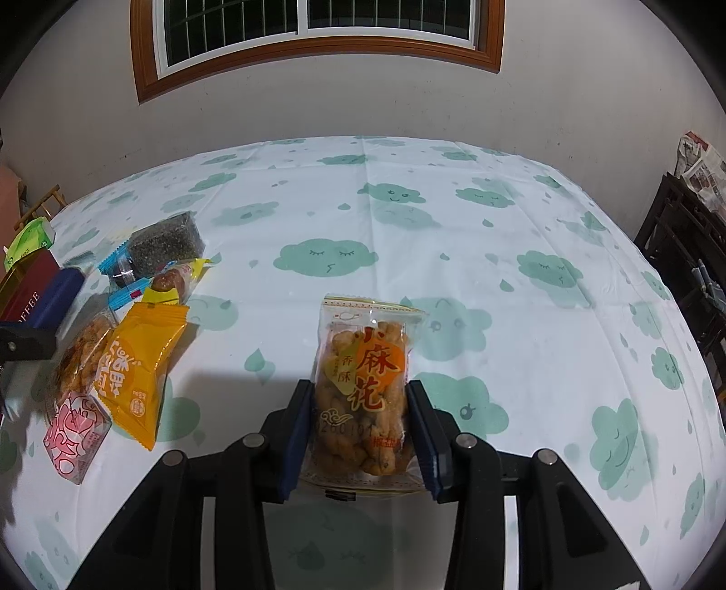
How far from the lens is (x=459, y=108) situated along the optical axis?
0.836 meters

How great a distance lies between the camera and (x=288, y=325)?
0.156m

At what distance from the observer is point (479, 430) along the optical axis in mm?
116

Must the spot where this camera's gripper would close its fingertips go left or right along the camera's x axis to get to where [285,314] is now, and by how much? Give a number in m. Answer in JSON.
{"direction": "left", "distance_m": 0.044}

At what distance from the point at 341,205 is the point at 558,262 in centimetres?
20.7

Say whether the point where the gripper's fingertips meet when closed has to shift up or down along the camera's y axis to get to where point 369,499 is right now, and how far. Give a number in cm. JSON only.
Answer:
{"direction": "down", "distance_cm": 4.0}

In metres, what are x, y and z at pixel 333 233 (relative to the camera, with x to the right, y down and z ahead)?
(-0.019, -0.063, 0.214)

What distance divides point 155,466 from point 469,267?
8.25 inches

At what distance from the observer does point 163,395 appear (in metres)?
0.123

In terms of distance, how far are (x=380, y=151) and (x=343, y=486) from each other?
1.330 feet

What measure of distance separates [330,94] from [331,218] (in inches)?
37.64

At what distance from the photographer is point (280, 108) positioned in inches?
33.13

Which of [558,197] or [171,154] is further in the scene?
[171,154]

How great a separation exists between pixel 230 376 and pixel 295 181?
0.238 m

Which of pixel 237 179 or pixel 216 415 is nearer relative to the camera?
pixel 216 415

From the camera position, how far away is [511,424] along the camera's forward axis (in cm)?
11.6

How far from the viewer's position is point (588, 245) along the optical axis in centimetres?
22.5

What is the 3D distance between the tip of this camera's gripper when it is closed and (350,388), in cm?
2.6

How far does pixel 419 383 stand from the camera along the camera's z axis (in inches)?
4.21

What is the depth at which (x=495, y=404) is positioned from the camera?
124 millimetres

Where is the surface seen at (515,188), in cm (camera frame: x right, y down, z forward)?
(21.0, -16.7, 30.0)

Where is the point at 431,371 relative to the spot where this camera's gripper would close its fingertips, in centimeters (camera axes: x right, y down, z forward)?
(3.7, -0.7, 0.8)

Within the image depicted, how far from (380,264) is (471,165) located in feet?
0.924

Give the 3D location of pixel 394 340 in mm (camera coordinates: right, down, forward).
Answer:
(16, 11, 120)

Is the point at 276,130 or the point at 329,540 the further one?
the point at 276,130

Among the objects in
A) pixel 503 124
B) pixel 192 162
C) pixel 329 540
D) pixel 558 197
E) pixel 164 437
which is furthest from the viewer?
pixel 503 124

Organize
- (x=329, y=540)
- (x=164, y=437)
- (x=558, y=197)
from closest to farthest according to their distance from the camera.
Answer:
(x=329, y=540) → (x=164, y=437) → (x=558, y=197)
